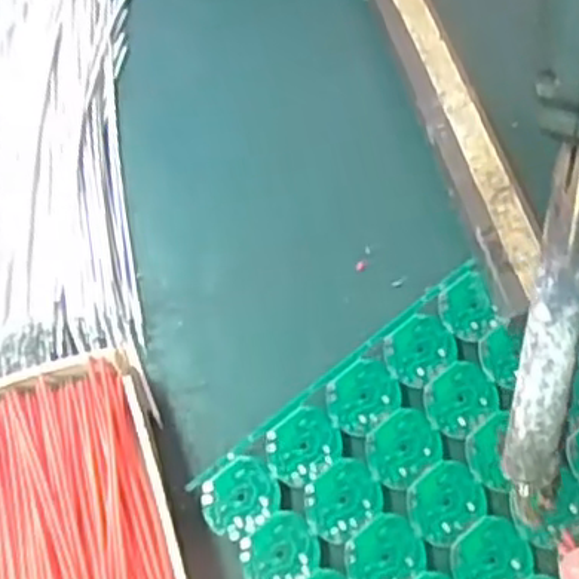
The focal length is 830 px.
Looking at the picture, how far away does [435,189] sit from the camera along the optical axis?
0.274m

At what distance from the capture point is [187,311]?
10.83 inches

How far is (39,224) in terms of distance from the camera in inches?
10.98

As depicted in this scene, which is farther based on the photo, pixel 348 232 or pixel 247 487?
pixel 348 232

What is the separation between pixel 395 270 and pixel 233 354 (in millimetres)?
58

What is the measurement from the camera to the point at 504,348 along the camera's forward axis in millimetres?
253

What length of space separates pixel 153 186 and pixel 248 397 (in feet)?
0.264

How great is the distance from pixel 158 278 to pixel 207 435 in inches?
2.10

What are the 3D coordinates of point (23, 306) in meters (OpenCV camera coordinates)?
(-0.082, 0.004, 0.268)

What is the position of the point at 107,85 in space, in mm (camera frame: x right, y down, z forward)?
(-67, -76, 303)

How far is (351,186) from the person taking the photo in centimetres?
28.0

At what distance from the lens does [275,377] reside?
268 millimetres

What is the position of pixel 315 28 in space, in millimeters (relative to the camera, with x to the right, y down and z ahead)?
(10, -100, 306)

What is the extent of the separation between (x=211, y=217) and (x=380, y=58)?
86mm

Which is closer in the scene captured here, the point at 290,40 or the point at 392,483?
the point at 392,483

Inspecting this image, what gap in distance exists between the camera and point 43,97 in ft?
0.973

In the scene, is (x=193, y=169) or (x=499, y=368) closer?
(x=499, y=368)

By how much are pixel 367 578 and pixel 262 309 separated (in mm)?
84

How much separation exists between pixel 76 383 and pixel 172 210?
6.6 cm

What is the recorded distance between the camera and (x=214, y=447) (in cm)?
26.2

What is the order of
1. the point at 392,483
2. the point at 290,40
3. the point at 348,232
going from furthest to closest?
the point at 290,40, the point at 348,232, the point at 392,483

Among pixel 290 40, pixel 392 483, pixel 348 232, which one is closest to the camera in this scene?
pixel 392 483

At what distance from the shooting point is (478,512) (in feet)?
0.786
